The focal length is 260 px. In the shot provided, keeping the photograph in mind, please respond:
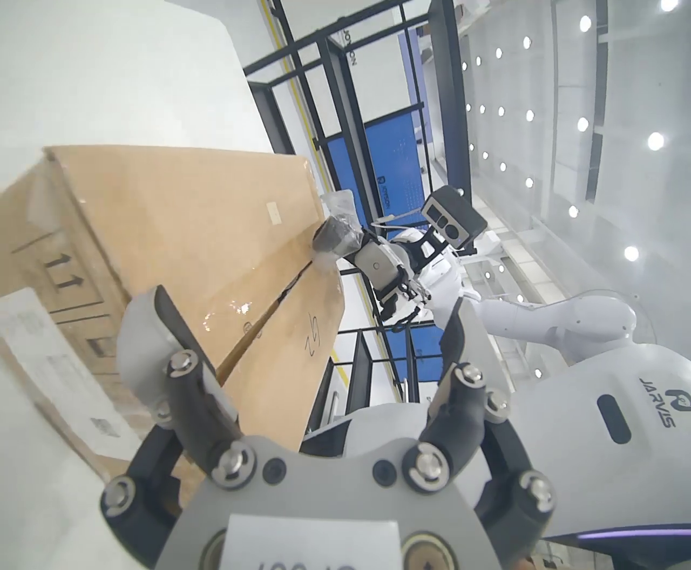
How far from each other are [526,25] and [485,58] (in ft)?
2.668

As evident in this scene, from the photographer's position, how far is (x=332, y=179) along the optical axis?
3.099 meters

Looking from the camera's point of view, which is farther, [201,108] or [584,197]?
[584,197]

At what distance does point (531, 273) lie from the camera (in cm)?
430.4

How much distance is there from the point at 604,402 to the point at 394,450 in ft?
1.543

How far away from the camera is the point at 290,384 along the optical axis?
8.50 inches

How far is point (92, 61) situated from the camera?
23.6 cm

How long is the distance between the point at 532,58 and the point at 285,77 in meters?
5.368

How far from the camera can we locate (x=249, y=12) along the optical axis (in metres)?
1.938

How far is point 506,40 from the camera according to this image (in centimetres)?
412.5

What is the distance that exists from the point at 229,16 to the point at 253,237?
252.3cm

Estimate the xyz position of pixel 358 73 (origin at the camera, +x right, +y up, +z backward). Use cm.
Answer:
(26.5, 206.7, -239.0)

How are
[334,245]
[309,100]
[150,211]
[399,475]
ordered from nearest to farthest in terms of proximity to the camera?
[399,475]
[150,211]
[334,245]
[309,100]

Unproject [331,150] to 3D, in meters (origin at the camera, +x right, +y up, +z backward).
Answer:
(0.014, 1.573, -2.894)

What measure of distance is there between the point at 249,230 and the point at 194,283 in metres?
0.068

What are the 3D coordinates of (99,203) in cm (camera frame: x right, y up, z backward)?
(-8.7, 3.2, -9.2)

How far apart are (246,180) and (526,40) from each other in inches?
249.08

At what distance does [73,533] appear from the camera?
0.171 metres

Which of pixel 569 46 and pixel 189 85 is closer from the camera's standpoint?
pixel 189 85

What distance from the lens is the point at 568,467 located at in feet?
1.038

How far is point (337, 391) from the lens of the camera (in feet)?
7.324

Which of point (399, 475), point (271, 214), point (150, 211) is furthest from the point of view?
point (271, 214)

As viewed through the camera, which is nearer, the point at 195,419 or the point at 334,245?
the point at 195,419
